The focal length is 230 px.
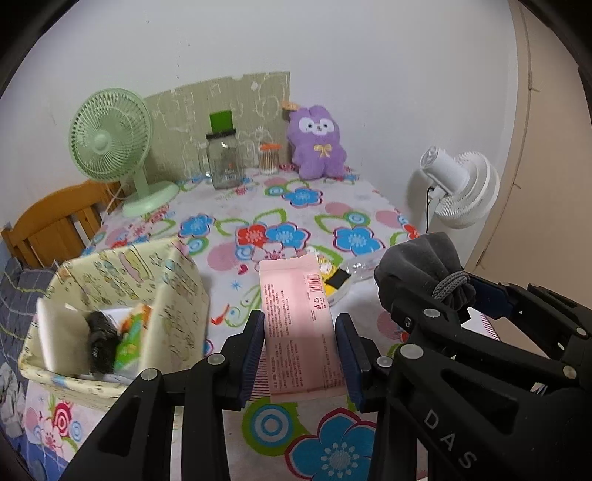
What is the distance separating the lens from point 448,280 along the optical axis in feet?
0.33

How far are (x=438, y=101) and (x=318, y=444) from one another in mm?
953

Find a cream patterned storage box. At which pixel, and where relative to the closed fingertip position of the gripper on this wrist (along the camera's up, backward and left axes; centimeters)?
(111, 281), offset (0.8, -7.0, 22.0)

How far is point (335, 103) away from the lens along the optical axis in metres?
0.54

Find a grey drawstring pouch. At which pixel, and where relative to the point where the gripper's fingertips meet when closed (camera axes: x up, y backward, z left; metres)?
[417,270], offset (0.028, 0.021, -0.064)

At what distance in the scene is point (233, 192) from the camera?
0.49 metres

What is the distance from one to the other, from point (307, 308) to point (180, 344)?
109mm

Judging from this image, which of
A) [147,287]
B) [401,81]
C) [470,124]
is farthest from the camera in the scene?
[470,124]

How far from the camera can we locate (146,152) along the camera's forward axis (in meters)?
0.37

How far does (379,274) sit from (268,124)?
1.946 feet

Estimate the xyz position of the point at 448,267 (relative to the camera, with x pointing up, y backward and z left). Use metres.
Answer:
(-0.005, -0.107, -0.083)

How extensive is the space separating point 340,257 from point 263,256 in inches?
4.25

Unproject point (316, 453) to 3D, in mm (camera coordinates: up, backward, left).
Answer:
(-162, -137, -15)

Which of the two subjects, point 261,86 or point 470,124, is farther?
point 470,124

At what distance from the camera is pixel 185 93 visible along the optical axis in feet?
1.44

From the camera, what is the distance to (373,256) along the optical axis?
0.933 ft

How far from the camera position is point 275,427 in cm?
15.7

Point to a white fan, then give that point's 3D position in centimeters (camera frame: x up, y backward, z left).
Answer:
[458,185], at (23.1, -56.4, -50.6)

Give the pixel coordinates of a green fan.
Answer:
[111,148]

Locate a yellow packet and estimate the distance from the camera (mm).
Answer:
(329, 273), 259 mm

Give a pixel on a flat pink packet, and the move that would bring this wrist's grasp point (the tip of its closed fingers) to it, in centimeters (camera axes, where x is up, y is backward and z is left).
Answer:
[296, 322], offset (0.0, 0.8, 0.1)

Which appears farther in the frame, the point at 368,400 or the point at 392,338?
the point at 392,338

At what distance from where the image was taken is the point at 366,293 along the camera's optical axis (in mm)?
269
